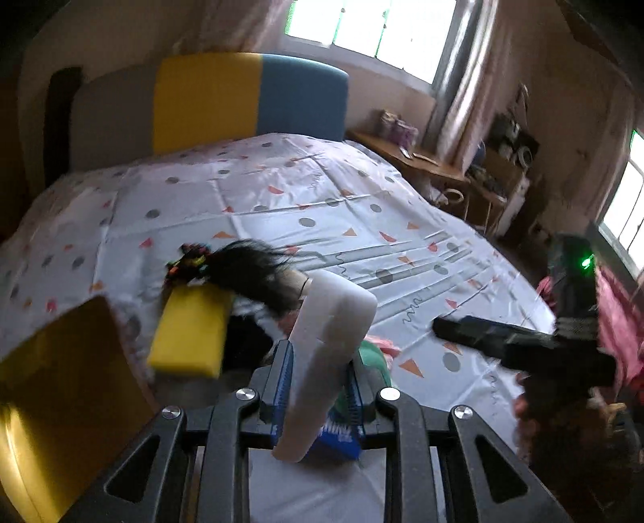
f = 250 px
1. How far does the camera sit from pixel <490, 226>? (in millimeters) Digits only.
1756
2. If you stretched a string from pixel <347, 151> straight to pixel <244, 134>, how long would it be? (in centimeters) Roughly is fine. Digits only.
38
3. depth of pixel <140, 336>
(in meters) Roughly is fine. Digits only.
0.22
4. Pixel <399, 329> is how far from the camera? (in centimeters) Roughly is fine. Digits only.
31
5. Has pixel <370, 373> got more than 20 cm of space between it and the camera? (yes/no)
No
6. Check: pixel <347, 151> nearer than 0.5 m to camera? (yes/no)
No
